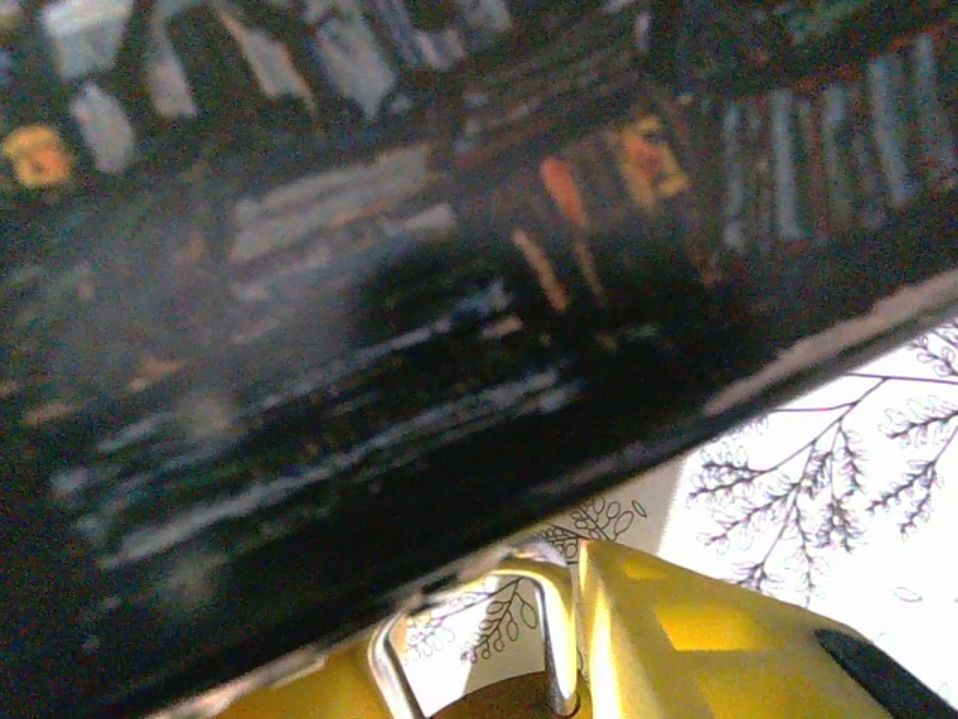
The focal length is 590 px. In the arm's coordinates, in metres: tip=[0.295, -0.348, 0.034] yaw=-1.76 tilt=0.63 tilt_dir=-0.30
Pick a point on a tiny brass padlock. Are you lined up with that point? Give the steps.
Tiny brass padlock: pixel (554, 637)
Where the gripper would land if it went straight down: (487, 557)
Gap right in the picture ≈ 0.012 m
Gap up in the picture ≈ -0.014 m
Picture right, in the arm's axes = (cos(yaw), sin(yaw)) = (cos(-1.76), sin(-1.76)) = (-0.188, -0.982)
Picture up, in the arm's axes = (-sin(yaw), cos(yaw)) = (0.982, -0.188)
Move = gap right × picture right + gap up × picture up = 0.012 × (-0.188, -0.982) + (-0.014) × (0.982, -0.188) = (-0.016, -0.009) m
New position = tip + move = (0.295, -0.348) + (-0.016, -0.009) = (0.279, -0.357) m
Distance to move = √((-0.016)² + (-0.009)²) = 0.018 m
Lined up (within 0.02 m)? 0.018 < 0.02, so yes
